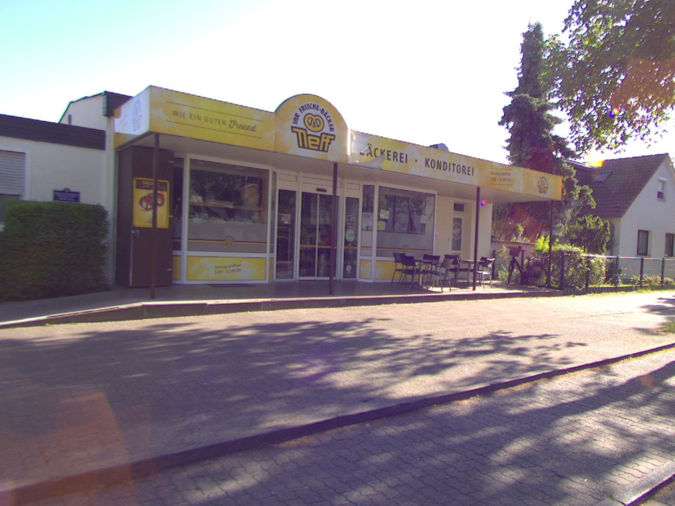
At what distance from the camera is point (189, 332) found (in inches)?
277

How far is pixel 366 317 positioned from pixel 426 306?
2.18 meters

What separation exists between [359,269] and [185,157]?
5219 millimetres

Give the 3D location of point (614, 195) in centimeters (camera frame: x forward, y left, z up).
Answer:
(2380, -1325, 264)

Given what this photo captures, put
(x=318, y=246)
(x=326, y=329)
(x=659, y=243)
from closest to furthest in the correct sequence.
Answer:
(x=326, y=329), (x=318, y=246), (x=659, y=243)

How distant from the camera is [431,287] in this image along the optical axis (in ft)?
41.0

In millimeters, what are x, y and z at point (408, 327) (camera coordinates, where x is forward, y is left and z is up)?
(8099, -1136, -1135)

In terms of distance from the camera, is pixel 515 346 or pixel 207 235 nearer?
pixel 515 346

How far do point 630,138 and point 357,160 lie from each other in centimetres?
645

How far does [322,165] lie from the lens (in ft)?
39.1

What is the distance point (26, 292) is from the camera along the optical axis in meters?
8.82

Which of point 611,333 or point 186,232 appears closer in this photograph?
point 611,333

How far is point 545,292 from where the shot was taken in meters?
14.5

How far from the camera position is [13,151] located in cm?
993

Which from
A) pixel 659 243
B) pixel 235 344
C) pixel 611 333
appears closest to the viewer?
pixel 235 344

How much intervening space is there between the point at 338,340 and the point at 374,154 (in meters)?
5.28

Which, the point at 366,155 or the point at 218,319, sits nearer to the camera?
the point at 218,319

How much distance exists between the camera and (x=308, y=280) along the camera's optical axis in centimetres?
1214

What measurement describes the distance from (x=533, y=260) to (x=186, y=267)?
11.1m

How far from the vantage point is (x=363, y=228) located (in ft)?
44.7

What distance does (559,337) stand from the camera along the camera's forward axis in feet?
25.9

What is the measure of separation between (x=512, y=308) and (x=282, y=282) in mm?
5033

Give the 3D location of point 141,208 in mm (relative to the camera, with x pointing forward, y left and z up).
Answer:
(10065, 3631, 792)
